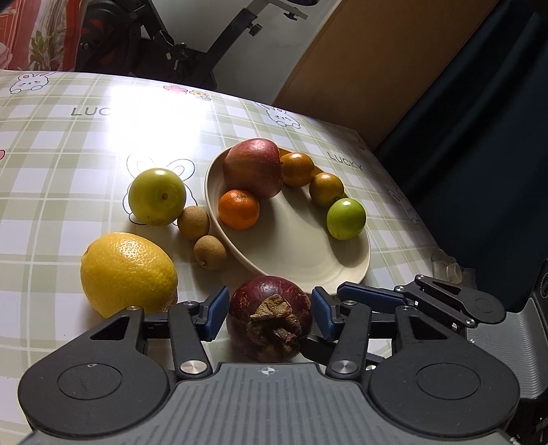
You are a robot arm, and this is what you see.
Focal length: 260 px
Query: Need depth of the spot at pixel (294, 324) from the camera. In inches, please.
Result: ~5.1 in
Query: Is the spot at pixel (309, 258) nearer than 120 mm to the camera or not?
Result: no
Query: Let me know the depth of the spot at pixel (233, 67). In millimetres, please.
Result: ~1104 mm
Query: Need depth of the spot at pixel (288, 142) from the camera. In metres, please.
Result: ~0.402 m
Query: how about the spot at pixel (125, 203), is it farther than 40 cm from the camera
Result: no
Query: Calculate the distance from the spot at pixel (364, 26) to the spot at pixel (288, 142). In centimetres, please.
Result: ~39.9 cm
